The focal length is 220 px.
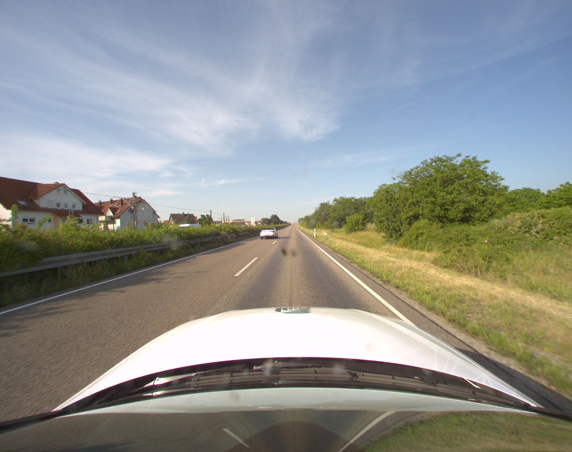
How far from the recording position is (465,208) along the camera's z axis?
77.9ft

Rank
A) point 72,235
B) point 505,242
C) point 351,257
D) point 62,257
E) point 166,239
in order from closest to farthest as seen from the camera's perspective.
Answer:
point 62,257, point 72,235, point 351,257, point 166,239, point 505,242

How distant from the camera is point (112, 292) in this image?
539 cm

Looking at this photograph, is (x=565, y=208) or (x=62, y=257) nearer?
(x=62, y=257)

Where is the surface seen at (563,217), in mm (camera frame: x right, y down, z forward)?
(18162, -572, 13883)

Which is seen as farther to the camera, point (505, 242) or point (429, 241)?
point (429, 241)

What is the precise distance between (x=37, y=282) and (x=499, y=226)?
82.2ft

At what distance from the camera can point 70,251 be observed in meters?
6.88

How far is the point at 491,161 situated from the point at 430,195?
24.1ft

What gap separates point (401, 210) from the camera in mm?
20565

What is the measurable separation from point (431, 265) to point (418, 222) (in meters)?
12.2

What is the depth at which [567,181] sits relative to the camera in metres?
36.7

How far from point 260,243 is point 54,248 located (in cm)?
1398

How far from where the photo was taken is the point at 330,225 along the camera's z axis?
6354cm

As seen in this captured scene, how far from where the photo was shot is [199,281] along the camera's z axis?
6.19 m

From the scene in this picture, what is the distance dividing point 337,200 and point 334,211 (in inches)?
317

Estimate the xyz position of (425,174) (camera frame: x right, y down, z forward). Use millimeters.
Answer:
(20231, -7318, 31158)

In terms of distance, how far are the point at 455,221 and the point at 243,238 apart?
85.9 ft

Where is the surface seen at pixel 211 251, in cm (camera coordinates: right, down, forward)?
(-480, 160, 1422)

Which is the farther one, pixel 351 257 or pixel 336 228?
pixel 336 228

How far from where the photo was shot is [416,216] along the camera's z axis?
68.1ft

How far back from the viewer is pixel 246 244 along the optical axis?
18331 mm

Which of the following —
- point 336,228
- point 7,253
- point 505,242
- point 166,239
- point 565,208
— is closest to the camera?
point 7,253
